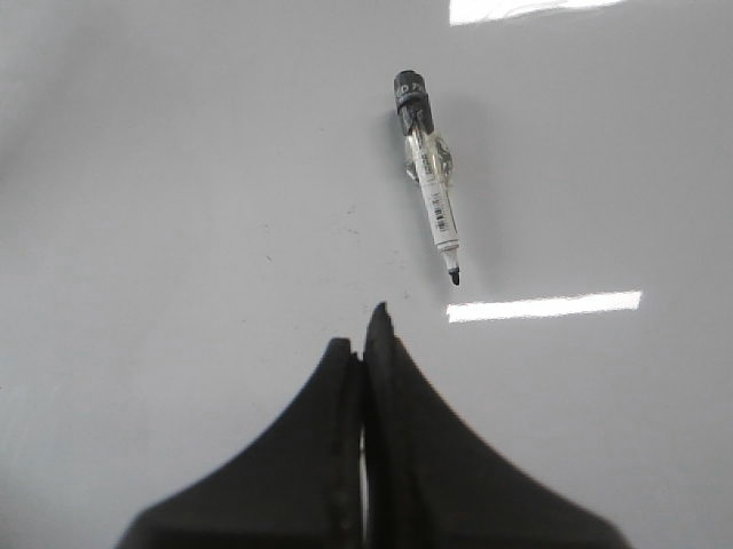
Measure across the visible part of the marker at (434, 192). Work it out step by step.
Real span ≈ 12.6 cm
Edge pixels: (413, 71), (448, 272)
Span in the image = √((448 − 413)² + (272 − 71)²) = 204 px
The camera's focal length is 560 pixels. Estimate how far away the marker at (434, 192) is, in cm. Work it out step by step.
Depth = focal length × real span ÷ span in the image = 560 × 12.6 ÷ 204 = 34.6 cm
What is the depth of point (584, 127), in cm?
36.3
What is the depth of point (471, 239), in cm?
35.6
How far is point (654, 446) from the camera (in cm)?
32.5
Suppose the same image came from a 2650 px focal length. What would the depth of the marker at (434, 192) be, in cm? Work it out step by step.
Depth = focal length × real span ÷ span in the image = 2650 × 12.6 ÷ 204 = 163.7 cm
